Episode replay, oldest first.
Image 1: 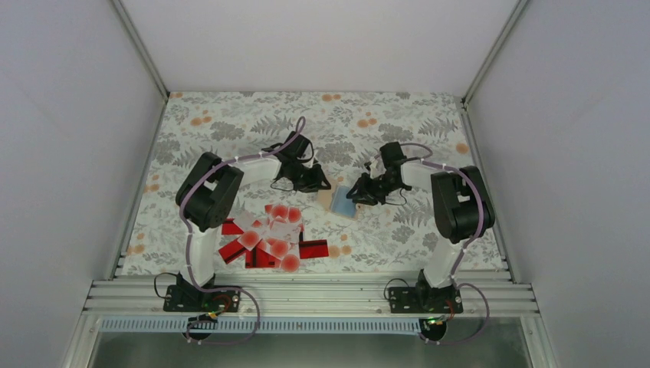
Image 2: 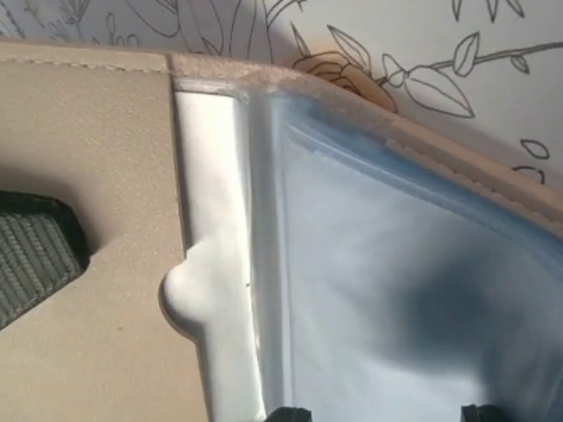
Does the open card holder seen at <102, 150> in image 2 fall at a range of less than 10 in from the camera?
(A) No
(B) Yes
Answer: B
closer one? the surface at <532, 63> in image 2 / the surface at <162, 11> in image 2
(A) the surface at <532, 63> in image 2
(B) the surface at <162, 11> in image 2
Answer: A
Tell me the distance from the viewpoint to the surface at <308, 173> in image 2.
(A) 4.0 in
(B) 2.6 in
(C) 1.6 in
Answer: A
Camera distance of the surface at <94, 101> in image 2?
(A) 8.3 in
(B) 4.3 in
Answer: B
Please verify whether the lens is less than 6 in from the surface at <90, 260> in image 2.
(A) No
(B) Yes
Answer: B
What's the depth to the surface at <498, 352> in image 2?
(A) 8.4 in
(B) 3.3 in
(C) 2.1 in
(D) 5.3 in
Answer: B
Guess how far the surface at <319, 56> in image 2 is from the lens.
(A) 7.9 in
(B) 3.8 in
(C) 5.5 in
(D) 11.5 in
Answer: B
